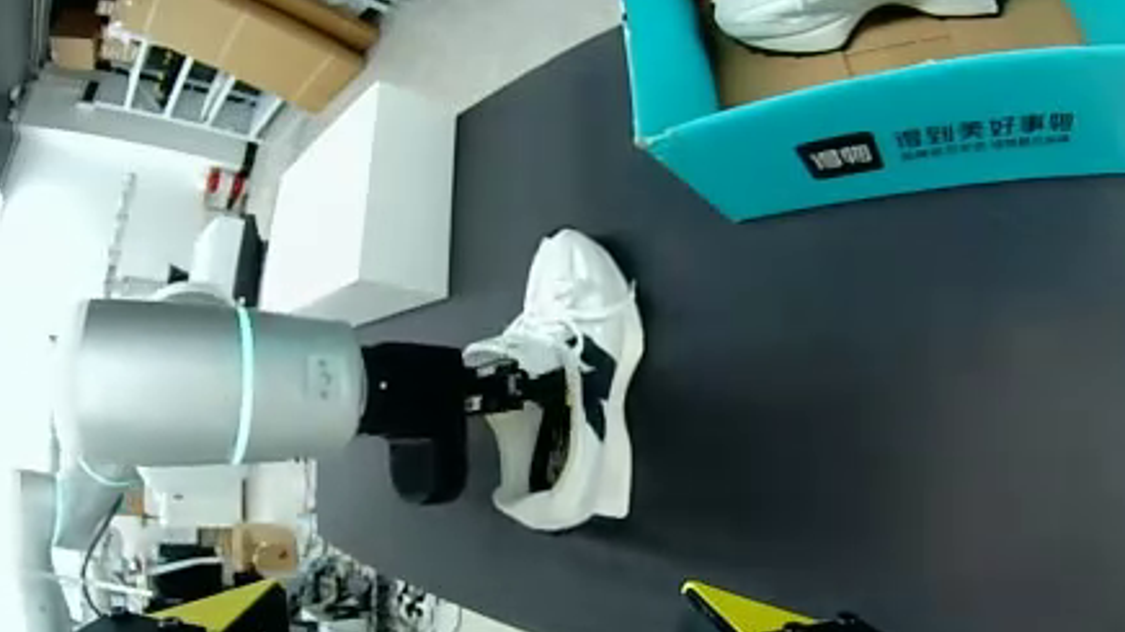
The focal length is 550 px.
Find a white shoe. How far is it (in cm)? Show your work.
Pixel: (566, 455)
Edges: (536, 257), (588, 517)
Apparent size = √((588 − 536)² + (517 − 257)²) = 265 px
Real size ≈ 25.2 cm
Depth = focal length × real size ÷ apparent size = 550 × 25.2 ÷ 265 = 52.3 cm
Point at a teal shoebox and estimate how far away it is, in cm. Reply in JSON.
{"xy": [914, 114], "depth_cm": 21.5}
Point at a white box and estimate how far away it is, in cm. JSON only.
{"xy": [365, 202], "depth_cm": 64.4}
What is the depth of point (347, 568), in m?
2.215
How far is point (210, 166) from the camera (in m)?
4.395
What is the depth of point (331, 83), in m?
3.134
